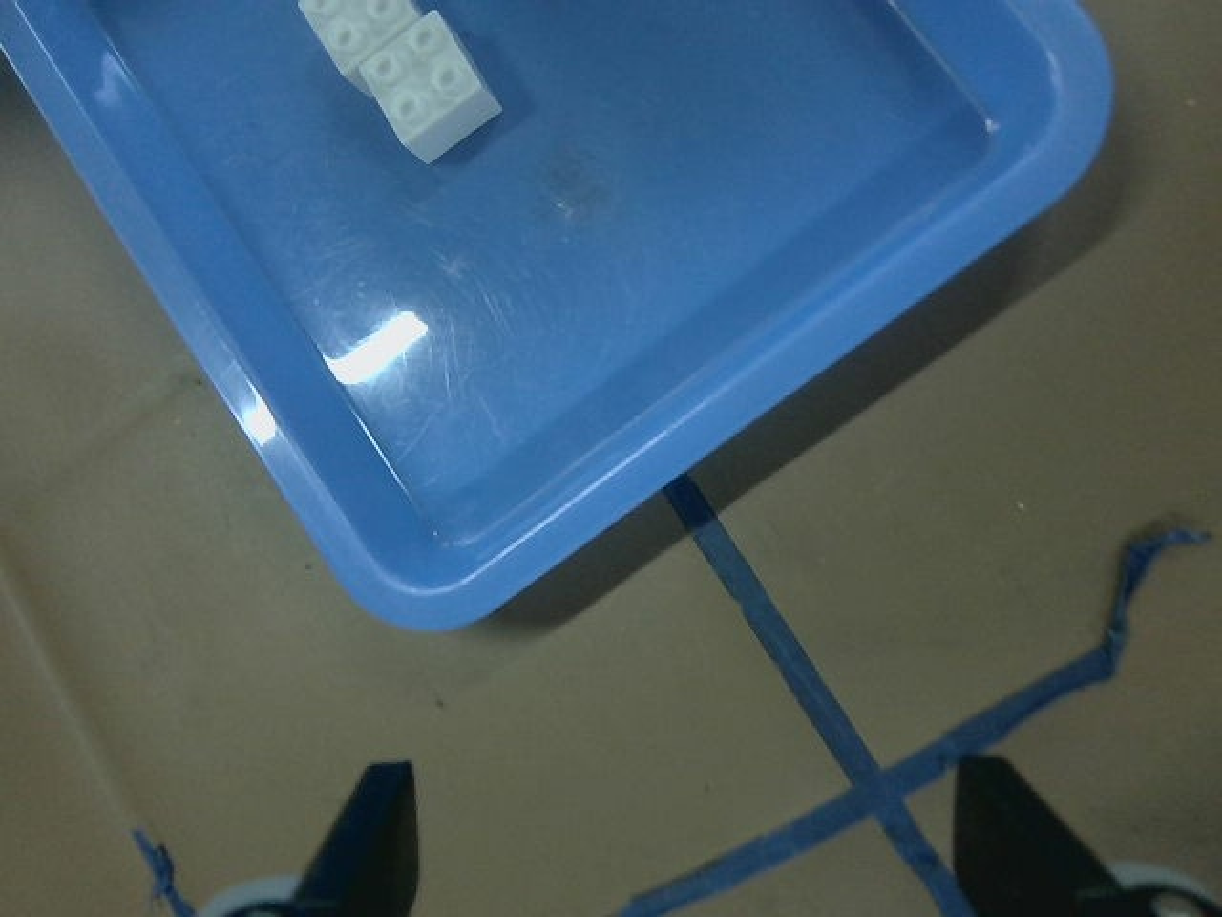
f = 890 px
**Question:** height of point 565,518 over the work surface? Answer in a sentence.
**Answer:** Relative to the work surface, the height of point 565,518 is 2.8 centimeters.

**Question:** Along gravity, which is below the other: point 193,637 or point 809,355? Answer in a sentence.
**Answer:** Of point 193,637 and point 809,355, point 193,637 is lower.

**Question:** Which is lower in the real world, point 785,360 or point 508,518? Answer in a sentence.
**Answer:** The one that's lower is point 508,518.

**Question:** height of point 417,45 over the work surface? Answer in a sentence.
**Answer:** Relative to the work surface, the height of point 417,45 is 2.0 centimeters.

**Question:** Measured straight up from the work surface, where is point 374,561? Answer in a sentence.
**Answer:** Point 374,561 is 2.9 centimeters above the work surface.

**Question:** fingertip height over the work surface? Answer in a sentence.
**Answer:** To bring its tips level with the work surface, the hand must descend 12.2 centimeters.

